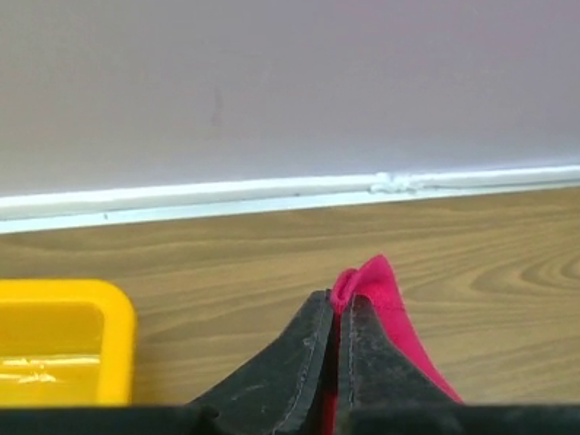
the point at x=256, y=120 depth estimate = 31.6 centimetres.
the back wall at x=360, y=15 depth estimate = 26.2 centimetres.
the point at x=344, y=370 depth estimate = 9.2 centimetres.
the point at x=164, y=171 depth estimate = 34.1 centimetres.
